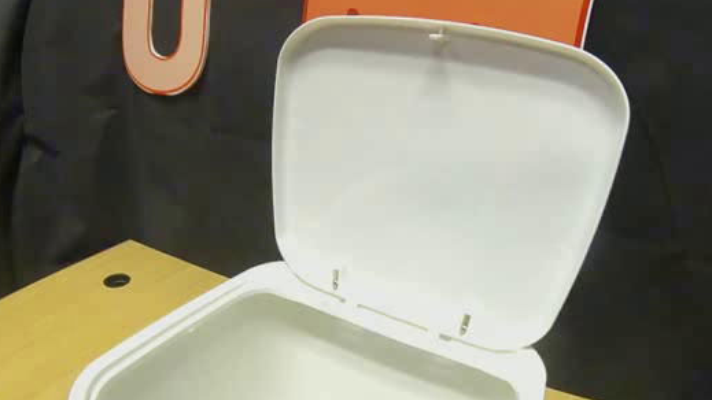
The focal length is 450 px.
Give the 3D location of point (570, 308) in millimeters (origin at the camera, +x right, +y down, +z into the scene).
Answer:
(241, 130, 437)

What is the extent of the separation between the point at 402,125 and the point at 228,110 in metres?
0.425

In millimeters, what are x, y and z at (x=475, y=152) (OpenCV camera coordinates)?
(57, -28, 207)

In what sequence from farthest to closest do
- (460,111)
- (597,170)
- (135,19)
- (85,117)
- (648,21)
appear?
(85,117), (135,19), (648,21), (460,111), (597,170)

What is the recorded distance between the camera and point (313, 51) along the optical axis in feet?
0.749

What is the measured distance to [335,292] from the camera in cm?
27.9

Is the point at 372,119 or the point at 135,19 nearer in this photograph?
the point at 372,119

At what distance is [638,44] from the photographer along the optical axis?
0.979 ft

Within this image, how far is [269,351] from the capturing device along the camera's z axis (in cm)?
29.3

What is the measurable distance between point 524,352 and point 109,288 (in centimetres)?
73.6

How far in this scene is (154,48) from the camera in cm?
62.2

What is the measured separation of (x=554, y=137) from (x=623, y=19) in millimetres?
232

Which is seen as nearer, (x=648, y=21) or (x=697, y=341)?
(x=648, y=21)

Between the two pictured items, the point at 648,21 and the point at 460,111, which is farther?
the point at 648,21

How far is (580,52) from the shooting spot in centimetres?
16.3

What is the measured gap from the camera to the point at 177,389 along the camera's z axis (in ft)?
0.703

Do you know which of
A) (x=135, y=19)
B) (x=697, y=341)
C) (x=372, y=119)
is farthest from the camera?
(x=135, y=19)

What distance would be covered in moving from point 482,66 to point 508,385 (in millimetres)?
185

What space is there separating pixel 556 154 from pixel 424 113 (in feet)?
0.220

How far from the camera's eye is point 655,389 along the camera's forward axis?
0.409 m

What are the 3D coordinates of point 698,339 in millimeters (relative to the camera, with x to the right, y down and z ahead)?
(383, 151, 355)

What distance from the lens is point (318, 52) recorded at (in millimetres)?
227

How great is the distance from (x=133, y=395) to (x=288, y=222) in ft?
0.506
